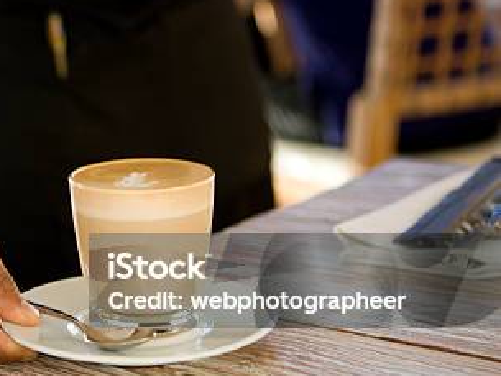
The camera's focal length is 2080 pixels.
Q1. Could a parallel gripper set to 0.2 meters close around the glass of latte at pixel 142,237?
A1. yes

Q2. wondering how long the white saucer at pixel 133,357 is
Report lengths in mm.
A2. I'd put the white saucer at pixel 133,357 at 148 millimeters.

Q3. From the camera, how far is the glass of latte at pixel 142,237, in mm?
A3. Somewhere near 1200 millimeters.

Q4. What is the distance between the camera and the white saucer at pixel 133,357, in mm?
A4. The camera is 1159 millimeters from the white saucer at pixel 133,357.

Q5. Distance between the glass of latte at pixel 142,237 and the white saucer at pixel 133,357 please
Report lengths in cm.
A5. 7.8 centimeters or so.

